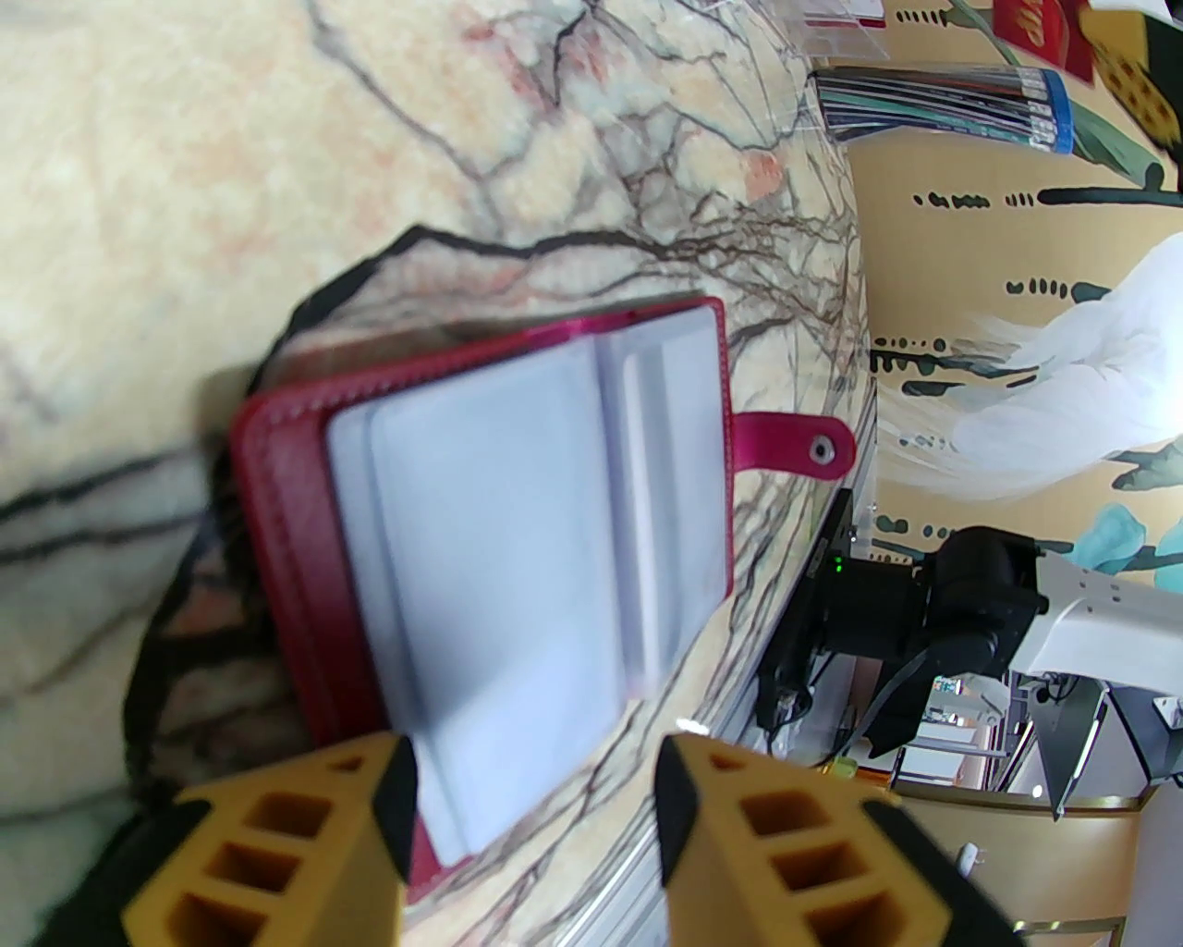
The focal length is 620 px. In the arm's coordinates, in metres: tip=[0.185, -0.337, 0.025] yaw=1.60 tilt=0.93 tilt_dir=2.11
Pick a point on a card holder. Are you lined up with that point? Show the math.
Card holder: pixel (499, 518)
Going straight down, the gripper lands at: (457, 719)
Offset right in the image ≈ 0.009 m
Offset up in the image ≈ 0.035 m
Image right, in the arm's axes = (cos(yaw), sin(yaw)) = (cos(1.60), sin(1.60)) = (-0.029, 1.000)
Image up, in the arm's axes = (-sin(yaw), cos(yaw)) = (-1.000, -0.029)
Move = offset right × image right + offset up × image up = 0.009 × (-0.029, 1.000) + 0.035 × (-1.000, -0.029) = (-0.035, 0.008) m
Goal = tip + move = (0.185, -0.337) + (-0.035, 0.008) = (0.150, -0.329) m
Length of the move = √((-0.035)² + 0.008²) = 0.036 m
Lined up (within 0.02 m)? 0.036 ≥ 0.02, so no
